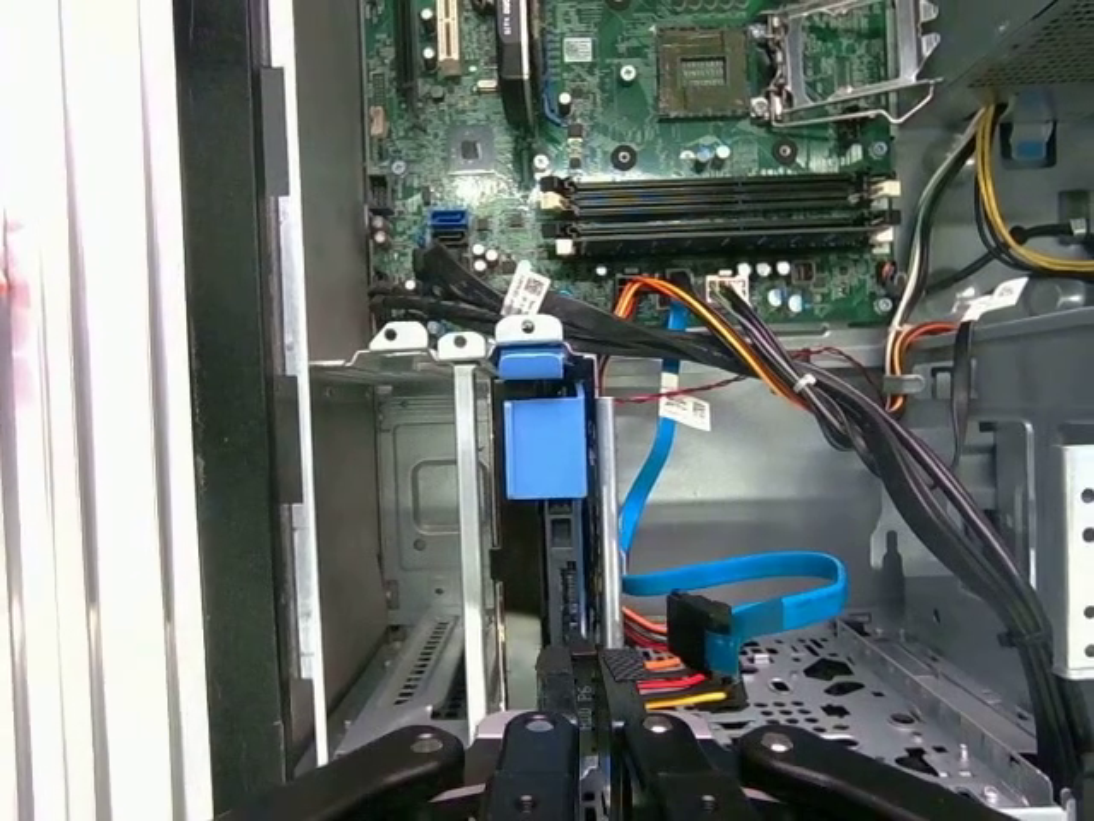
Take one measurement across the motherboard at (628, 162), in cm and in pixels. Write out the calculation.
Physical span ≈ 24.7 cm
Edges: (368, 162), (893, 162)
Span in the image = 893 − 368 = 525 px
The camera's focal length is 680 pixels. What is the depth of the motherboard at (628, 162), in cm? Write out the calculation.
Depth = focal length × physical span / span in the image = 680 × 24.7 / 525 = 32.0 cm
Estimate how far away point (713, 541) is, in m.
0.339
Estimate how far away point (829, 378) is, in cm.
26.6
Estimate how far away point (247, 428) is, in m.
0.164
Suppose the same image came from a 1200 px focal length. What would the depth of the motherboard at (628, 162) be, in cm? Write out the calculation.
Depth = focal length × physical span / span in the image = 1200 × 24.7 / 525 = 56.5 cm
